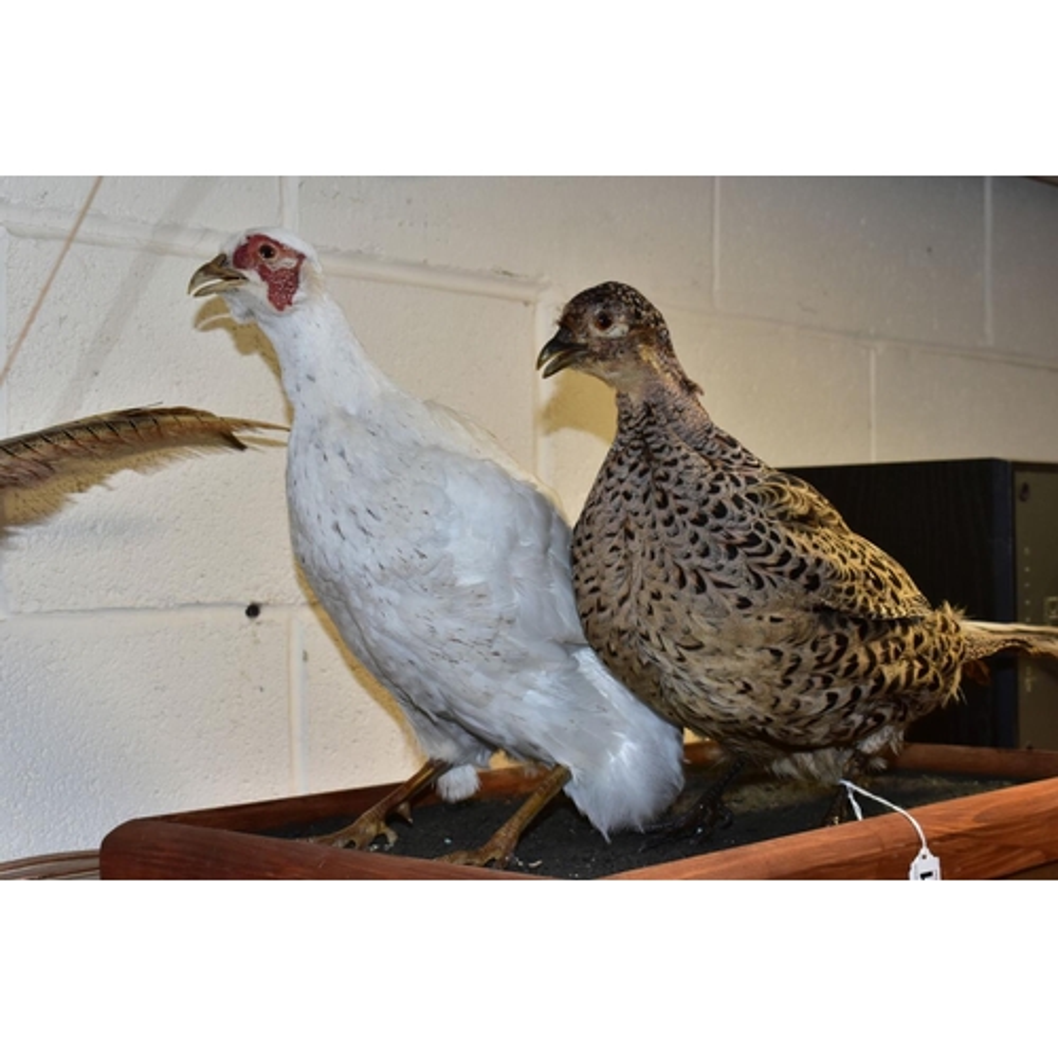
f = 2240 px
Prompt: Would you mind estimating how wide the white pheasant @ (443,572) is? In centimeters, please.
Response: around 15 cm

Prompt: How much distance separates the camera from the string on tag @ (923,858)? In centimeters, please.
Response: around 130 cm

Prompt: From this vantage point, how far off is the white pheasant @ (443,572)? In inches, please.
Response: around 54 in

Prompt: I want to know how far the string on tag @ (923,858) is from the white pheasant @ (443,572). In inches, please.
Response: around 13 in

